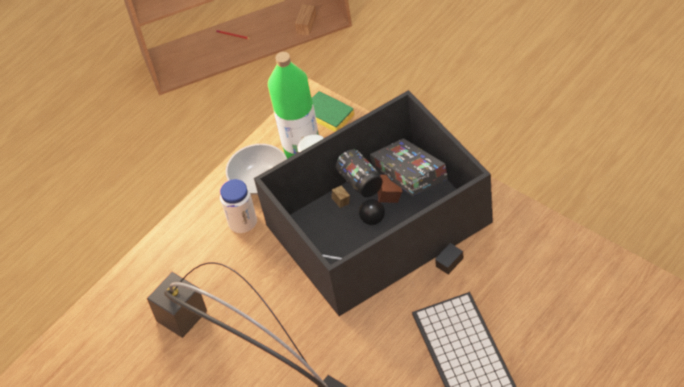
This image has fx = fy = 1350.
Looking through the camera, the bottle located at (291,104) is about 10 ft away.
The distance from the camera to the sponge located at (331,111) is 10 ft.
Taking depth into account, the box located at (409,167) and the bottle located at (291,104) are 1 ft apart.
